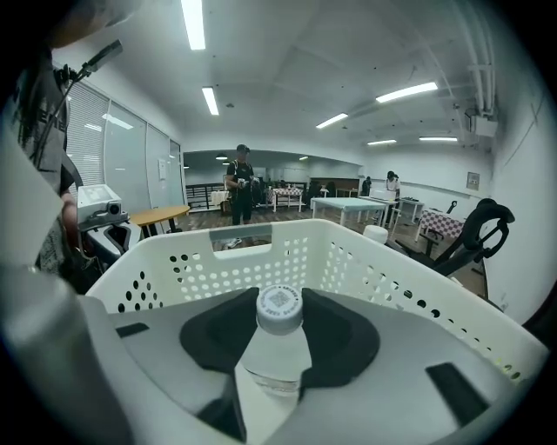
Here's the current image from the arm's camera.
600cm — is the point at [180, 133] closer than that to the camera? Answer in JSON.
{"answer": true}
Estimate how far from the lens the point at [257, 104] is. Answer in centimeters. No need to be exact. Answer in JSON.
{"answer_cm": 316}
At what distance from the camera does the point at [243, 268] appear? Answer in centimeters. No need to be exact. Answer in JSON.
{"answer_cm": 17}
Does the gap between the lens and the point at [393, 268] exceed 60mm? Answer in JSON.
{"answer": true}
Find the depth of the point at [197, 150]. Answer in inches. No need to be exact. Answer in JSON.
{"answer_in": 144}
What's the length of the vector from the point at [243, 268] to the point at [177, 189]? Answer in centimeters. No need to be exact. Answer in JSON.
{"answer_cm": 454}
